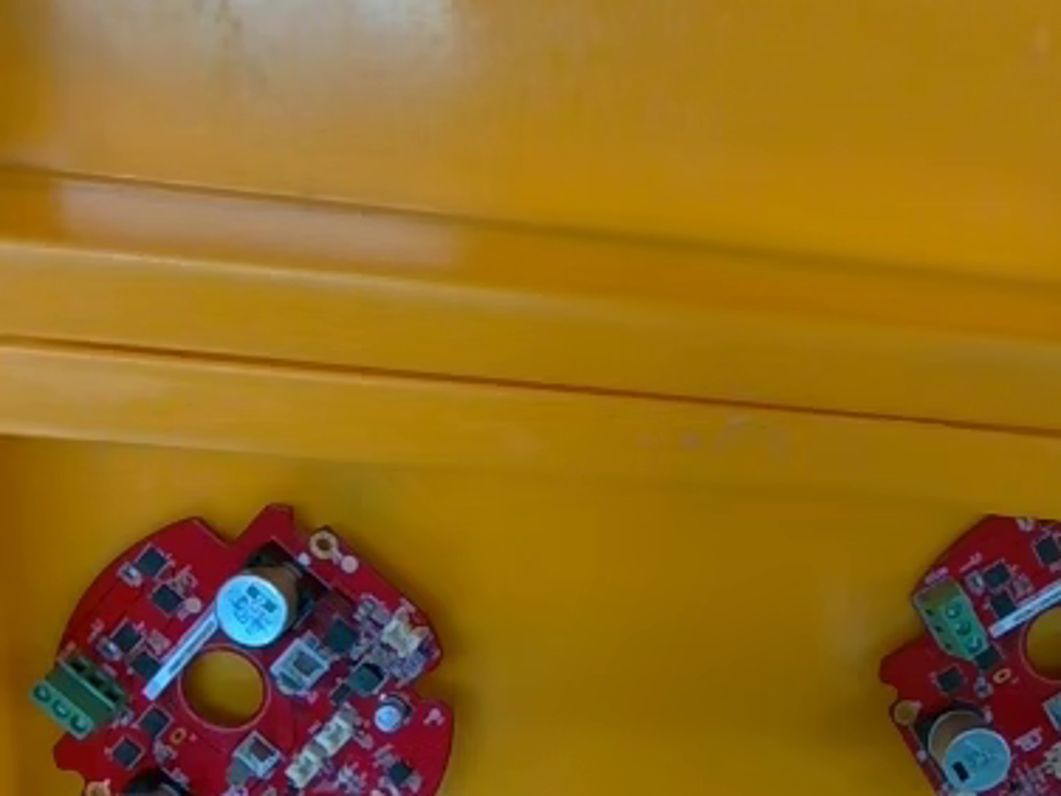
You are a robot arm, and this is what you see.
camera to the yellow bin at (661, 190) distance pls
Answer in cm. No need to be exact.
The distance between the lens and the yellow bin at (661, 190) is 23 centimetres.
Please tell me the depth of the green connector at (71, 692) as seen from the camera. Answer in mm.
The green connector at (71, 692) sits 243 millimetres from the camera.
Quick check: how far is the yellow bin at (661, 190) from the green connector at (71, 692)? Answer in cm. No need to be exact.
The 3D distance between the yellow bin at (661, 190) and the green connector at (71, 692) comes to 17 centimetres.
